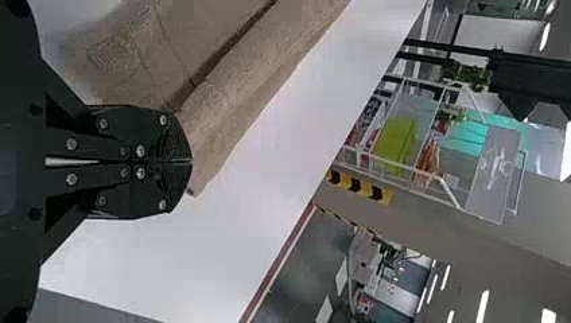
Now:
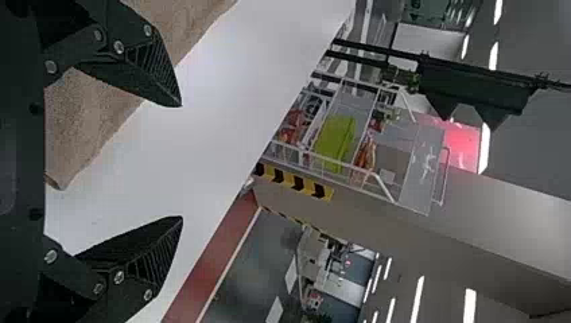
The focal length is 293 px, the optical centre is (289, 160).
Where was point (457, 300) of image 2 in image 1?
[532, 320]
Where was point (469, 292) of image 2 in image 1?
[547, 314]
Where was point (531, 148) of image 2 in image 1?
out of view
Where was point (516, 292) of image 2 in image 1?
out of view
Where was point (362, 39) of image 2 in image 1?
[422, 36]
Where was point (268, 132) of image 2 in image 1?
[343, 136]
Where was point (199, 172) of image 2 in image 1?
[289, 173]
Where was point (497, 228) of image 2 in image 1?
out of view
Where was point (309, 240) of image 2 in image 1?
[361, 242]
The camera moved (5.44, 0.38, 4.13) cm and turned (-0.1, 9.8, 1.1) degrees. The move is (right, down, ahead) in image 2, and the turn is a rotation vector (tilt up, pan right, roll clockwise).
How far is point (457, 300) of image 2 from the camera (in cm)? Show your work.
In image 1: (532, 320)
Lens distortion: small
Without the rotation = (532, 320) rotated by (0.1, -9.8, -1.1) degrees = (460, 298)
Shift in x = 460 - 457 = 3 px, too small to triangulate
Estimated depth ≈ 412.9 cm
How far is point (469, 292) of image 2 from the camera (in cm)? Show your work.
In image 1: (547, 314)
Lens distortion: small
Without the rotation = (547, 314) rotated by (0.1, -9.8, -1.1) degrees = (471, 291)
Shift in x = 471 - 469 = 2 px, too small to triangulate
Estimated depth ≈ 370.4 cm
